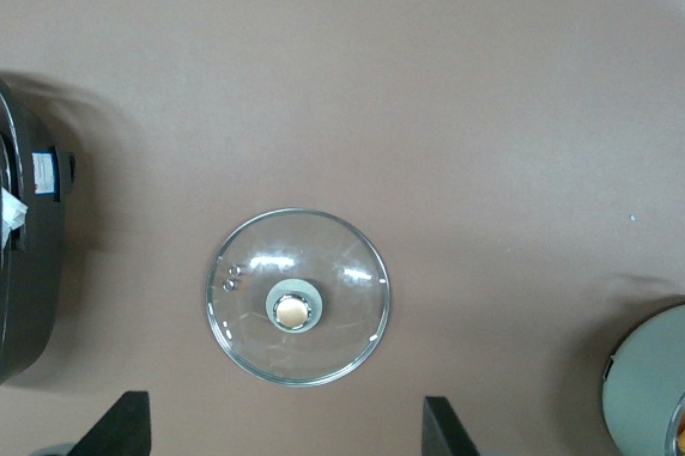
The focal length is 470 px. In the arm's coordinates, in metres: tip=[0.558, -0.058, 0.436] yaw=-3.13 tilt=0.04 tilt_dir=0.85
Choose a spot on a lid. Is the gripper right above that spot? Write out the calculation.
Lid: pixel (297, 285)
Spot straight below the gripper: (318, 252)
Gap right in the image ≈ -0.026 m
Gap up in the image ≈ -0.038 m
Image right, in the arm's axes = (cos(yaw), sin(yaw)) = (cos(-3.13), sin(-3.13)) = (-1.000, -0.012)
Image up, in the arm's axes = (-sin(yaw), cos(yaw)) = (0.012, -1.000)
Move = gap right × image right + gap up × image up = -0.026 × (-1.000, -0.012) + (-0.038) × (0.012, -1.000) = (0.026, 0.038) m
Target = tip + move = (0.558, -0.058) + (0.026, 0.038) = (0.584, -0.020) m
Distance to move = √(0.026² + 0.038²) = 0.046 m
Lined up (within 0.02 m)? 0.046 ≥ 0.02, so no
